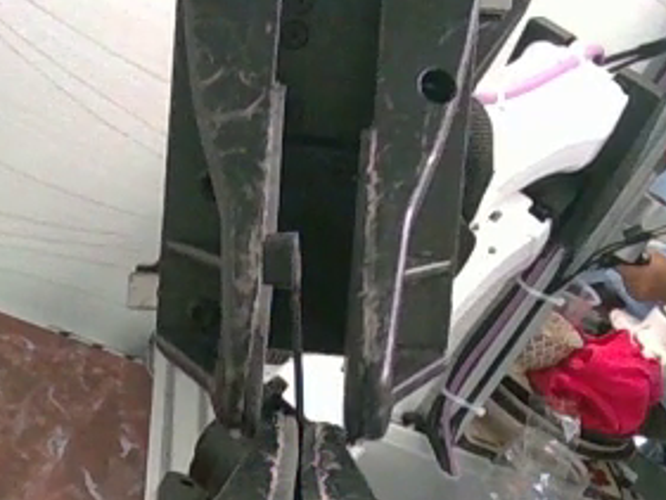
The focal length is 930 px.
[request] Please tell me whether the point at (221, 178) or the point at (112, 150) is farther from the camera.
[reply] the point at (112, 150)
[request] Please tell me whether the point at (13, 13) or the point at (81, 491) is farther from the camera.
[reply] the point at (13, 13)
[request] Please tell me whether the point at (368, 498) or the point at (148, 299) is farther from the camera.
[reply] the point at (148, 299)
